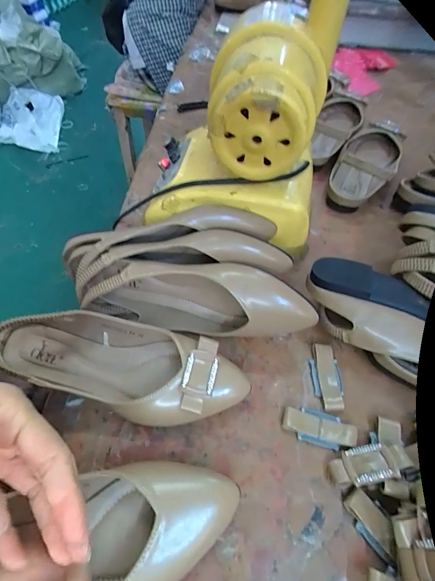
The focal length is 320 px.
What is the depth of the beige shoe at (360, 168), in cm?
47.3
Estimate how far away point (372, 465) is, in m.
0.260
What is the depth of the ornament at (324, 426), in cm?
29.2
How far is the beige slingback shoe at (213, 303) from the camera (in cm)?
32.3
